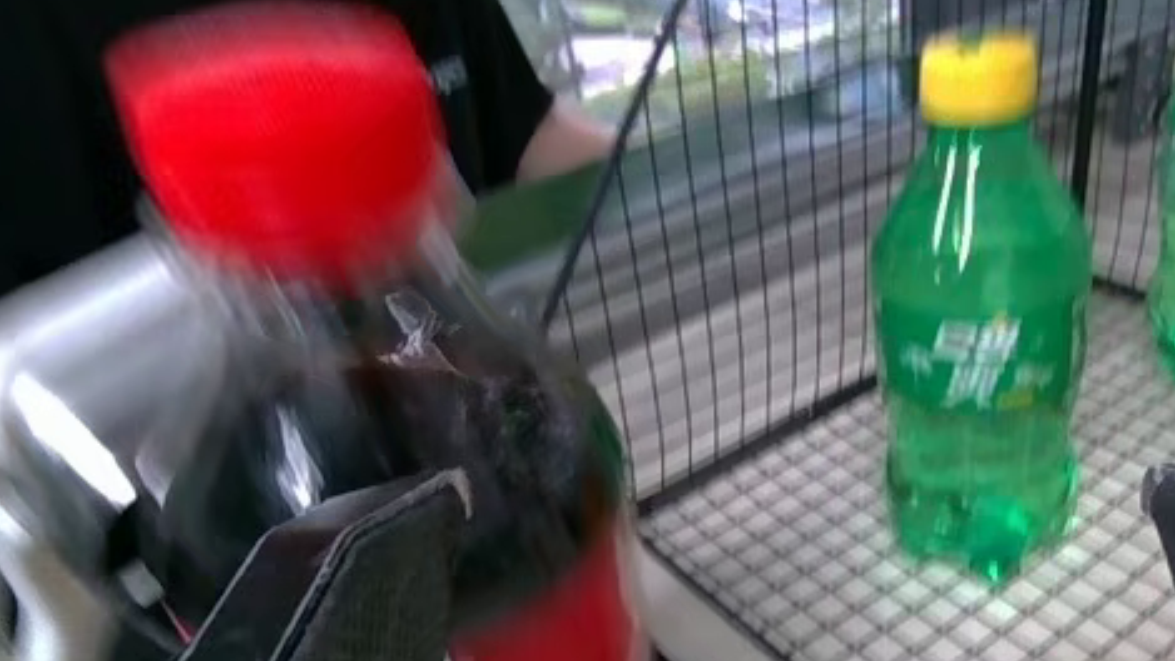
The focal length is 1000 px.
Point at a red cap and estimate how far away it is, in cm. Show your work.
Pixel: (281, 123)
Opposite edges: (145, 177), (434, 105)
Size in pixels = sqrt((434 - 145)**2 + (177 - 105)**2) = 298 px
Physical size ~ 2.9 cm
Distance from the camera = focal length * physical size / size in pixels = 1000 * 2.9 / 298 = 9.7 cm
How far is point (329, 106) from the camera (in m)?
0.10
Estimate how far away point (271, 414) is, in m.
0.13
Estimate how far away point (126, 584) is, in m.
0.15
